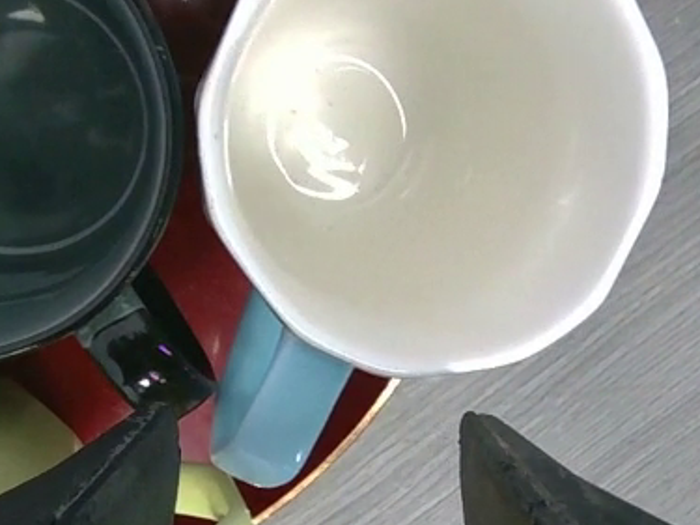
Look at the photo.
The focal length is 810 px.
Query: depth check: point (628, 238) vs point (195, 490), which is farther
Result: Point (195, 490) lies farther out.
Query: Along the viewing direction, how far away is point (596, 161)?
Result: I'd estimate 15.2 cm.
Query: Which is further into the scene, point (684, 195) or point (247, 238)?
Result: Point (684, 195) is further away.
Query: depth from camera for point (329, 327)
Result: Its depth is about 14.1 cm.
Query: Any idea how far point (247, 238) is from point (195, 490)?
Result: That's roughly 6.9 cm.
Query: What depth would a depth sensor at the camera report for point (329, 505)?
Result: The camera is 27.2 cm from point (329, 505).
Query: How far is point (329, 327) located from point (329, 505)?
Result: Looks like 14.9 cm.
